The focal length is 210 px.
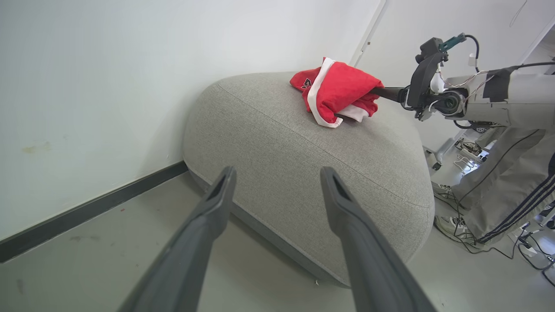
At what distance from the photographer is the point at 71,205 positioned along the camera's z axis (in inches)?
15.28

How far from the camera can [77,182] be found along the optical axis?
1.235 feet

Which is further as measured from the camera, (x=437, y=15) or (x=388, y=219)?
(x=437, y=15)

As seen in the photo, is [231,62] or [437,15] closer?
[231,62]

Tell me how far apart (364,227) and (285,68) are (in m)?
0.842

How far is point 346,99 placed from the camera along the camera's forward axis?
1.303 feet

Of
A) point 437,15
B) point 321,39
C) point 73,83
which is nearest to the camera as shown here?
point 73,83

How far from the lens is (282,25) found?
25.06 inches

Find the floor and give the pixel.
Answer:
(533, 242)

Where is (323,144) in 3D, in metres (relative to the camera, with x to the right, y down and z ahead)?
(0.083, -0.039, 0.390)

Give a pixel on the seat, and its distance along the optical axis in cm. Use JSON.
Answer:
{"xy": [281, 152], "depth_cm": 39.6}

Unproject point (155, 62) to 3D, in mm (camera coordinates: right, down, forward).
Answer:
(-230, -190, 376)

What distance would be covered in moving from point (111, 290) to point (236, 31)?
23.77 inches

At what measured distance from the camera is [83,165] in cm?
36.9

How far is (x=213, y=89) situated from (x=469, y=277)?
1116 millimetres

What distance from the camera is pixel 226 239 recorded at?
0.529 metres

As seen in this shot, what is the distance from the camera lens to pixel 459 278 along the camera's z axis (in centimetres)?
74.8

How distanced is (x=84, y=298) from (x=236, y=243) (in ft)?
0.990

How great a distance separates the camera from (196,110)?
0.460 meters
